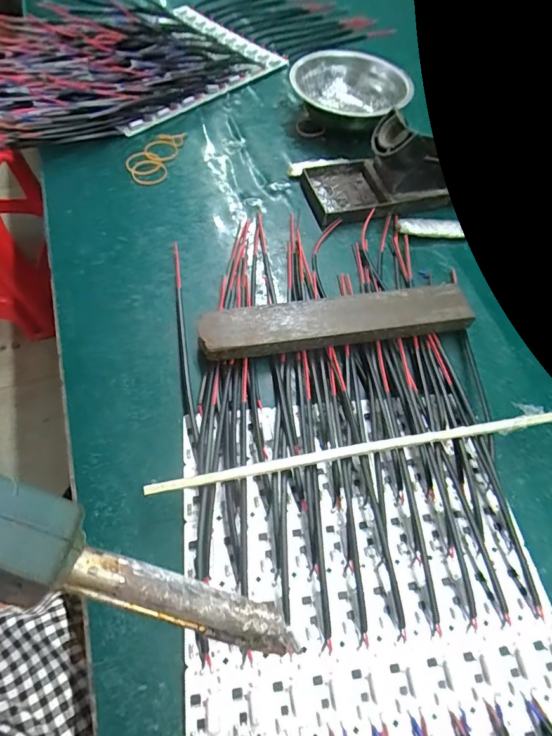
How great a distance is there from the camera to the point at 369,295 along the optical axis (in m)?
0.327

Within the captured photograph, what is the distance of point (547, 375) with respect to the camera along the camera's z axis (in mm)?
324

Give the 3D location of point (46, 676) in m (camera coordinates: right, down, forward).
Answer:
(-0.146, 0.196, 0.277)

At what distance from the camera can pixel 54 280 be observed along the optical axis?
346mm

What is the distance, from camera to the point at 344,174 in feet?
1.399

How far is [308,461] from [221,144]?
1.145 ft

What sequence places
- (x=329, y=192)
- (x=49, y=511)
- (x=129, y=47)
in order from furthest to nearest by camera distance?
(x=129, y=47) → (x=329, y=192) → (x=49, y=511)

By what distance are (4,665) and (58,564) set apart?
230mm

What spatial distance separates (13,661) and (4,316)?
91.1cm

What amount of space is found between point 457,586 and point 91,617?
0.199 metres

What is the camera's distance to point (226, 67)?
0.507 metres

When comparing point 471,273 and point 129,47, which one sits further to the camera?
point 129,47

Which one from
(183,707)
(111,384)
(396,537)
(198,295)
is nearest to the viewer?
(183,707)

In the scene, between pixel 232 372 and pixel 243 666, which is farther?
pixel 232 372

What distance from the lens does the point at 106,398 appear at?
0.296 meters

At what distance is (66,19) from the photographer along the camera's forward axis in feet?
1.537

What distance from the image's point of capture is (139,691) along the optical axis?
21.4 cm

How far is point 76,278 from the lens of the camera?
1.137 ft

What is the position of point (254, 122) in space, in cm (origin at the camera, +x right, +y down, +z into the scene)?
(-2.3, -27.0, 48.0)

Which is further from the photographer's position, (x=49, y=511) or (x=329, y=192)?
(x=329, y=192)

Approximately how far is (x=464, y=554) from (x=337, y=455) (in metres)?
0.091

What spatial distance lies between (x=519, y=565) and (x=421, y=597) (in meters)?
0.063

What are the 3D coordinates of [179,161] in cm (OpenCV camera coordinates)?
(-9.5, -20.5, 43.2)
